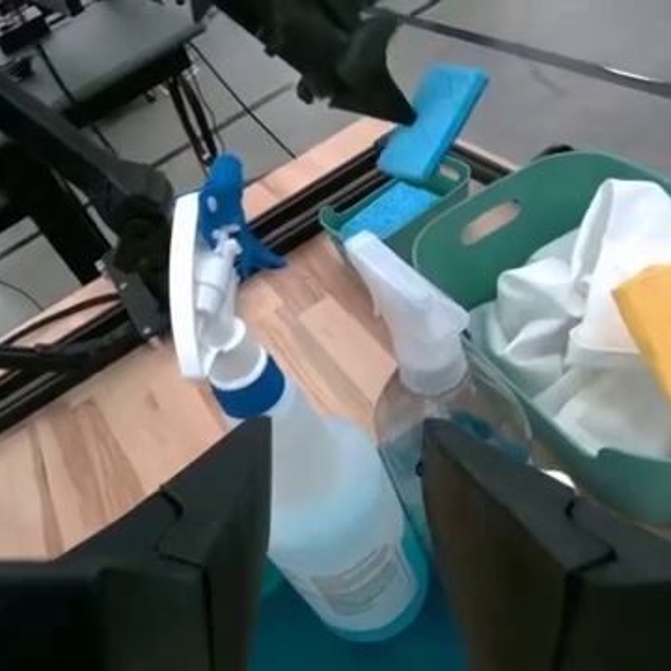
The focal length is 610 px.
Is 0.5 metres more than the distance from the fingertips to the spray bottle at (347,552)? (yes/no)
Yes.

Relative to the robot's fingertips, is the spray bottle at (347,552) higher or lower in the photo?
Lower.

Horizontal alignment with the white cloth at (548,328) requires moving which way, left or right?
Right.

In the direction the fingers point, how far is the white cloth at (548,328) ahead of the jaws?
13.0 inches.

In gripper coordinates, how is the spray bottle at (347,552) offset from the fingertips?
Right: 0.7 inches, down: 6.4 inches and forward: 6.5 inches.

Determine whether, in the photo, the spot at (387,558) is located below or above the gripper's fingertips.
Below.

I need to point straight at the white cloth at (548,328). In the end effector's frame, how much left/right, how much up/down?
Right: 7.1 inches and down: 3.8 inches.

